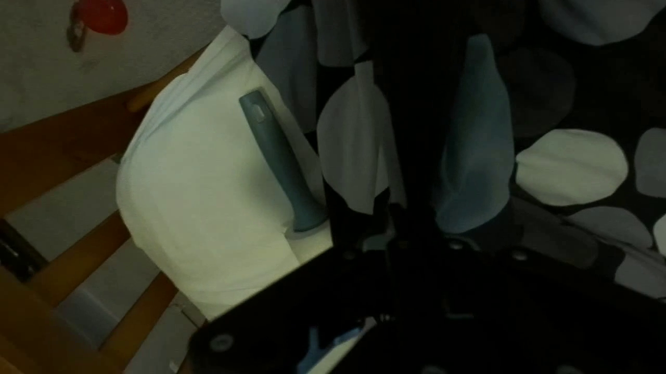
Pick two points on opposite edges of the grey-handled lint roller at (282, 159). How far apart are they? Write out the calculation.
Actual size ~ 13.8 cm
Opposite edges: (253, 90), (312, 229)
Apparent size = sqrt((312 - 253)**2 + (229 - 90)**2) = 151 px
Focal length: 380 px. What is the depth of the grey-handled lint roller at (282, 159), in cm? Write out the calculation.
Depth = focal length * actual size / apparent size = 380 * 13.8 / 151 = 34.7 cm
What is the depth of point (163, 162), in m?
0.408
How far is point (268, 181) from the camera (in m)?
0.383
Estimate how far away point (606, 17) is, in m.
0.276
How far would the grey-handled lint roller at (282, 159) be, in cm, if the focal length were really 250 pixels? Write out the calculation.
Depth = focal length * actual size / apparent size = 250 * 13.8 / 151 = 22.8 cm
